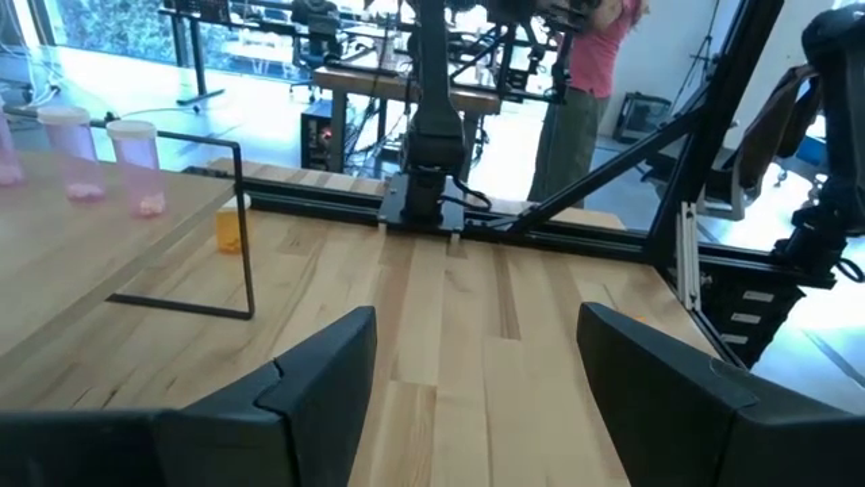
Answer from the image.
Prompt: Along the gripper's pointing direction, how far is the fingertip plane from the pink bottle located at 64,121?
Response: 19.2 cm.

Prompt: How far sideways must you move the gripper to be aligned with the pink bottle located at 64,121?
Response: 25.0 cm left, approximately.

Prompt: Alignment to the white cap located at 125,129, two components please: lateral and vertical.
Response: About 20.5 cm left and 3.3 cm up.

Prompt: distance camera the white cap located at 125,129
Response: About 27.0 cm from the camera.

